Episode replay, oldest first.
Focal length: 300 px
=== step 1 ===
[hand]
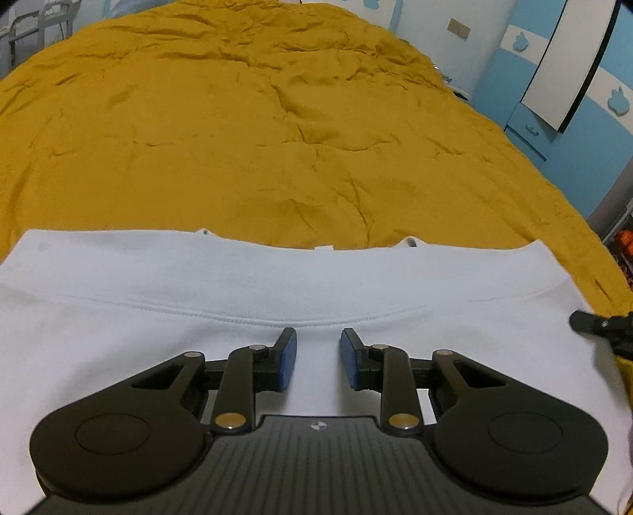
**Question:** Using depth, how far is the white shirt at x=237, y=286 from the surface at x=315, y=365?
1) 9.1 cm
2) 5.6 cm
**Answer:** 2)

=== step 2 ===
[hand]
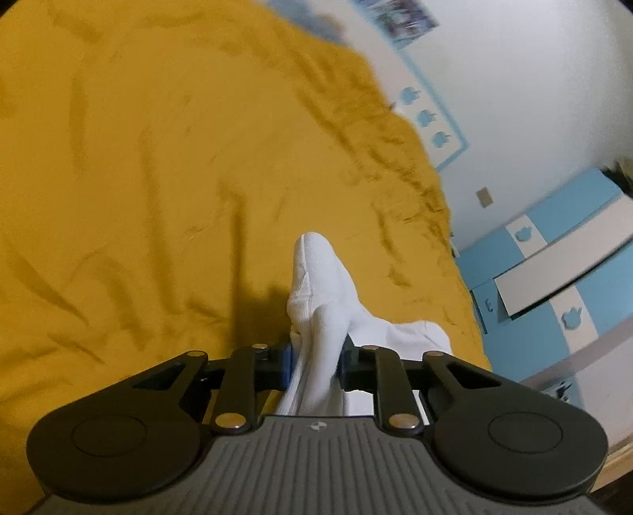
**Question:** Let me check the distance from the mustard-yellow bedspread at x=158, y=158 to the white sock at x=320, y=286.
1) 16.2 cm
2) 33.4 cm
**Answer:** 1)

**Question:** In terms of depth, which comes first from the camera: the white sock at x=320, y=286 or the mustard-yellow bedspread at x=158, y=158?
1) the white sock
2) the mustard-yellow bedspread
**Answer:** 1)

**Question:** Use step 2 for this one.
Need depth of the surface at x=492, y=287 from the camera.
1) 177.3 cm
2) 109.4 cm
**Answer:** 1)

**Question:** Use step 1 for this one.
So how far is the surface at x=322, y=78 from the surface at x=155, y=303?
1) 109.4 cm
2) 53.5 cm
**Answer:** 2)

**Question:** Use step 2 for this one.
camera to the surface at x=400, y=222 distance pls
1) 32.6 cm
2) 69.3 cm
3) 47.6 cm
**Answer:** 2)

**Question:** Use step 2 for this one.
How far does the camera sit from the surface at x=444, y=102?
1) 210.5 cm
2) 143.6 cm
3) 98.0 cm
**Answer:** 2)

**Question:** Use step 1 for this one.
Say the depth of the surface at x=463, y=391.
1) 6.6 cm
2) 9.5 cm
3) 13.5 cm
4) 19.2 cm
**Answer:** 1)

